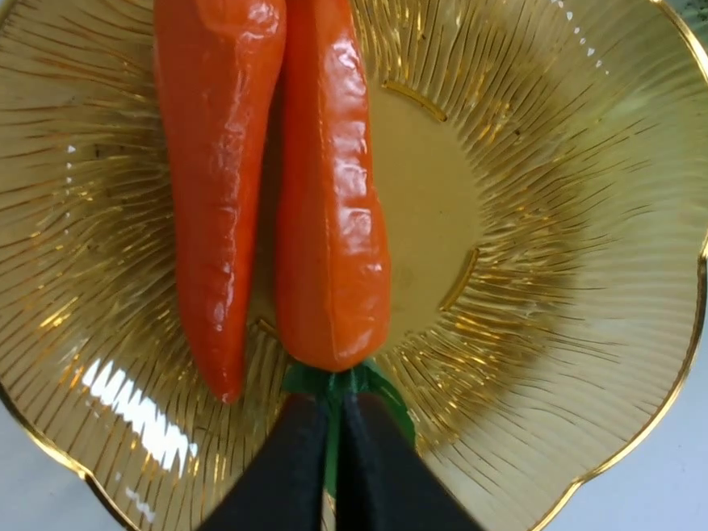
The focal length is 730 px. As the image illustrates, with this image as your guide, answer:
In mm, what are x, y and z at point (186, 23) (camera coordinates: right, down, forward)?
(-45, -66, 197)

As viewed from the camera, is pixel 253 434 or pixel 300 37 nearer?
pixel 300 37

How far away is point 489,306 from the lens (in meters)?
0.28

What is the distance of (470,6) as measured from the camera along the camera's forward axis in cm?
24.9

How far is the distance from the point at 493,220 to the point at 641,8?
0.281ft

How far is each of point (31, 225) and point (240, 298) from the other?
0.220 ft

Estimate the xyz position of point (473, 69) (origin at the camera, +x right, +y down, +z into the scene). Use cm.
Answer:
(4.2, -6.9, 26.1)

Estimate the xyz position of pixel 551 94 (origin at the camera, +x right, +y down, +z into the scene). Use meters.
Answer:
(0.070, -0.061, 0.263)

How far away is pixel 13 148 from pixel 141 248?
52mm

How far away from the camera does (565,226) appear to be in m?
0.28

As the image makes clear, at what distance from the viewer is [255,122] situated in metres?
0.21

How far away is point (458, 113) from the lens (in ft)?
0.87

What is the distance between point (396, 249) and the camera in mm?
271

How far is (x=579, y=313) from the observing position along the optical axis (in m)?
0.28

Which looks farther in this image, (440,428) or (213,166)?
(440,428)

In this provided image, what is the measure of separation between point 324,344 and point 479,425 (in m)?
0.09

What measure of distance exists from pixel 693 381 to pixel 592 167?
0.12m

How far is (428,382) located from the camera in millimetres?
283

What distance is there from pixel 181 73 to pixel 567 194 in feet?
0.49

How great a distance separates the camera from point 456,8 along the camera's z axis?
250 millimetres

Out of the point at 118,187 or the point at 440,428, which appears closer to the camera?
the point at 118,187
